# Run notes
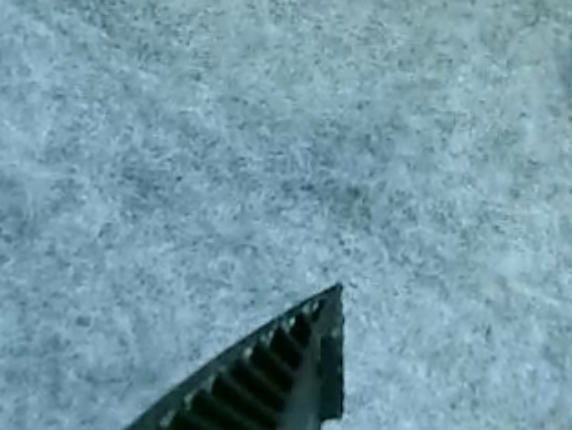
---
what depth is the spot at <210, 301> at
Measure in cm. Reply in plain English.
Judging by eye, the spot at <210, 301> is 16.0 cm from the camera.
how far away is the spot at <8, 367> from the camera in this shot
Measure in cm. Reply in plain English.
Relative to the camera, the spot at <8, 367> sits at a depth of 14.9 cm.
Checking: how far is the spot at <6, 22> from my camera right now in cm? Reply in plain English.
The spot at <6, 22> lies at roughly 17.0 cm from the camera.
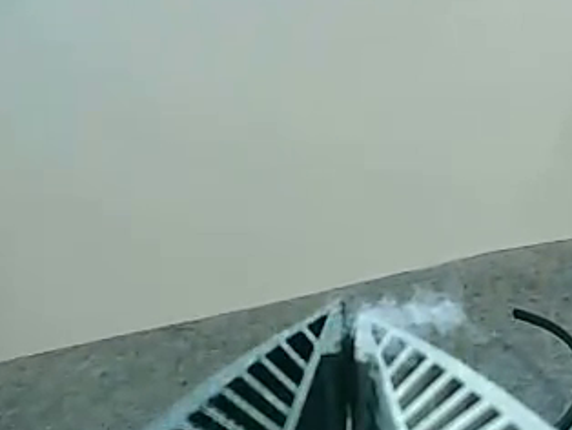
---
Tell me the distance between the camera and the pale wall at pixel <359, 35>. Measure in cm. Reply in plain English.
Judging by eye, the pale wall at pixel <359, 35> is 44.2 cm from the camera.
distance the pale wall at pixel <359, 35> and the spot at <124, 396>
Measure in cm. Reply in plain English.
The pale wall at pixel <359, 35> and the spot at <124, 396> are 22.0 cm apart.
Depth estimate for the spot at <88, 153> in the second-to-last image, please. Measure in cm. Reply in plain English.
Judging by eye, the spot at <88, 153> in the second-to-last image is 16.4 cm from the camera.
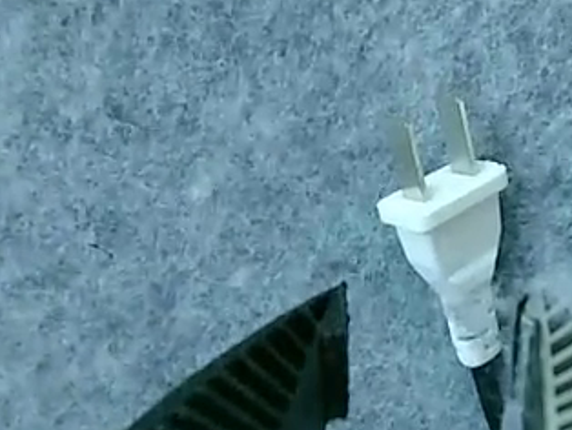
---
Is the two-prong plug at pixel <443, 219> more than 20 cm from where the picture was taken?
no
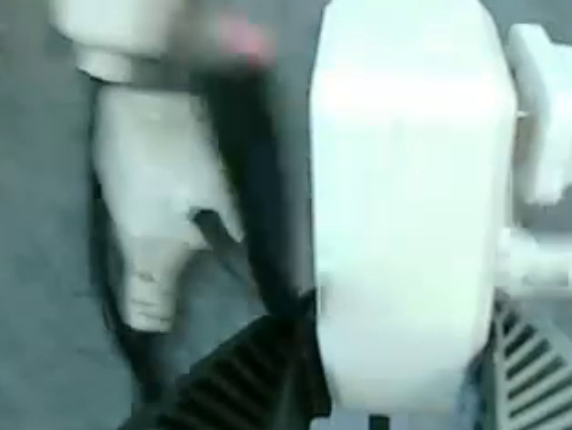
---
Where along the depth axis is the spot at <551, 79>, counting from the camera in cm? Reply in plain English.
Relative to the camera, the spot at <551, 79> sits at a depth of 12.2 cm.
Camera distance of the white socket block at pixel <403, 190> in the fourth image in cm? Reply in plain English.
The depth of the white socket block at pixel <403, 190> in the fourth image is 10.3 cm.
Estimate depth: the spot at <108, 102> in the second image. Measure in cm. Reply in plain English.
The distance from the camera to the spot at <108, 102> in the second image is 43.9 cm.
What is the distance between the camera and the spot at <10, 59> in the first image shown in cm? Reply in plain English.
The spot at <10, 59> in the first image shown sits 16.7 cm from the camera.
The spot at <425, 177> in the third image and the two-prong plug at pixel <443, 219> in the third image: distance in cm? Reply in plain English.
The estimated distance from the two-prong plug at pixel <443, 219> in the third image to the spot at <425, 177> in the third image is 1.8 cm.
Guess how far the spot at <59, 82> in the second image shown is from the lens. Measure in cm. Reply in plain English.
The spot at <59, 82> in the second image shown lies at roughly 43.2 cm from the camera.
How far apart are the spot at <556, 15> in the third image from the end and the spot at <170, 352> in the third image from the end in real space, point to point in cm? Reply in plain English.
The 3D distance between the spot at <556, 15> in the third image from the end and the spot at <170, 352> in the third image from the end comes to 28.3 cm.
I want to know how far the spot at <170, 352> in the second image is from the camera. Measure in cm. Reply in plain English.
The photo places the spot at <170, 352> in the second image at a depth of 45.1 cm.
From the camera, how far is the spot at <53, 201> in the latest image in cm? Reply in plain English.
Judging by eye, the spot at <53, 201> in the latest image is 23.9 cm from the camera.
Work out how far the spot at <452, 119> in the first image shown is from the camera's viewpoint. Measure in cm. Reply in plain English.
Relative to the camera, the spot at <452, 119> in the first image shown sits at a depth of 18.5 cm.
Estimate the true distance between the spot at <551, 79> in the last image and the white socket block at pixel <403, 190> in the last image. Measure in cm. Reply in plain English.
Taking depth into account, the spot at <551, 79> in the last image and the white socket block at pixel <403, 190> in the last image are 3.7 cm apart.
